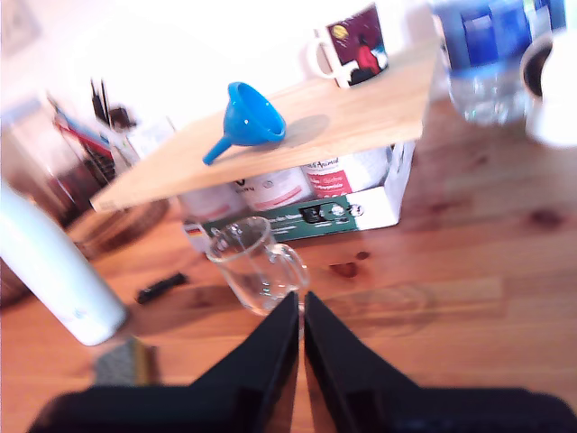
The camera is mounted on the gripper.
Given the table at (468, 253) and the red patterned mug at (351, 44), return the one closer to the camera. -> The table is closer.
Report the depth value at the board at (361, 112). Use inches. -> The depth is 17.2 in.
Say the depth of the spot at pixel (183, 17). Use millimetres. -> 814 mm or so.
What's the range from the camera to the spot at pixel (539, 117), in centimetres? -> It's roughly 49.0 cm from the lens.
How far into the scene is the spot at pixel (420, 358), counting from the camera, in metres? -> About 0.327 m.
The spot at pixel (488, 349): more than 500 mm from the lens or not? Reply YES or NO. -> NO
